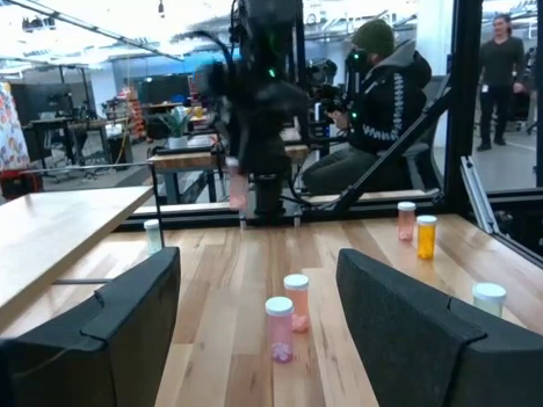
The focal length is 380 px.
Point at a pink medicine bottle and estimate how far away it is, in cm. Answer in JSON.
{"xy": [280, 307], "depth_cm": 35.8}
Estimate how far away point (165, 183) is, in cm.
200.6
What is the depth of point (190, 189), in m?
2.366
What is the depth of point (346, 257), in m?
0.101
